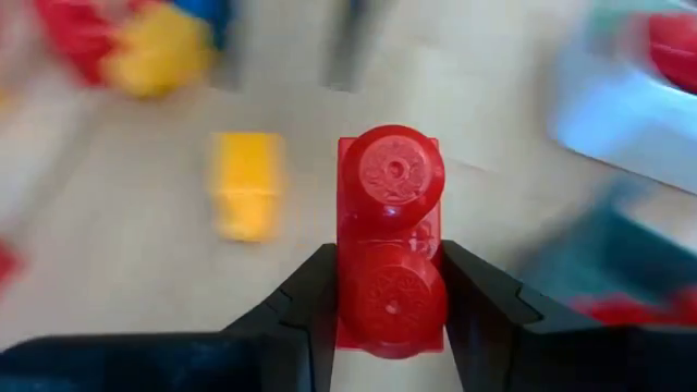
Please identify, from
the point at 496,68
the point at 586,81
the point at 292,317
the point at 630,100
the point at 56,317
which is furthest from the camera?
the point at 496,68

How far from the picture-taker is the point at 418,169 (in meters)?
0.086

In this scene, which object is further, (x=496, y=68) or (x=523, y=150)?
(x=496, y=68)

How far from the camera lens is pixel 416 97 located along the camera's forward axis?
0.273m

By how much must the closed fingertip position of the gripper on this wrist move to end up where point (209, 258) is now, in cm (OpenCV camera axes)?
(-9.1, 1.6, 9.2)

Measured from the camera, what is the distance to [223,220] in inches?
7.38

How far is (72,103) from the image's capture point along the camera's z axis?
8.64 inches

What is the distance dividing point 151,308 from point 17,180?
10.7cm

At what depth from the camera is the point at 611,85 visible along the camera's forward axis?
0.710 ft

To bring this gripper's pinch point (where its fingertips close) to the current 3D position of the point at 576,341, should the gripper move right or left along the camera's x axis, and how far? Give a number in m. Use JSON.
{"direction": "right", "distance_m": 0.018}

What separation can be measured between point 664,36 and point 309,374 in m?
0.272

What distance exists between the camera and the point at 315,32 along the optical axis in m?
0.278

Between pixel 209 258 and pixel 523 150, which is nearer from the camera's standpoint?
pixel 209 258

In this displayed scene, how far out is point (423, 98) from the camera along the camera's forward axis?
10.76 inches

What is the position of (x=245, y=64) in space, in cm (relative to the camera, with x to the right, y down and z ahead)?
(-7.5, -9.5, 25.4)

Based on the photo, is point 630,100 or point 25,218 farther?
point 630,100

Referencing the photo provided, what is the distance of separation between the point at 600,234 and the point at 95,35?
318 millimetres

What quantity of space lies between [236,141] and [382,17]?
0.588ft

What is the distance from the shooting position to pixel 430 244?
3.85 inches

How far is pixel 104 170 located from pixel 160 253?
2.47 inches

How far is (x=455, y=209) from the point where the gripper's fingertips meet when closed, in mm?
147

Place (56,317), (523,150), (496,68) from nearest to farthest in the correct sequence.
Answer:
(56,317), (523,150), (496,68)

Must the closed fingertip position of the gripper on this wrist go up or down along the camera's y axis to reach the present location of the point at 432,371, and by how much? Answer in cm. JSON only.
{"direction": "down", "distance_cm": 8.1}

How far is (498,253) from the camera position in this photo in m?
0.236

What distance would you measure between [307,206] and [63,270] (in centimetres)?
13.4

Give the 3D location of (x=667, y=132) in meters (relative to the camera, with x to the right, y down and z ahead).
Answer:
(0.202, -0.041, 0.224)

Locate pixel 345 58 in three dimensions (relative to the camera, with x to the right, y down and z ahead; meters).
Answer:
(-0.004, -0.108, 0.274)
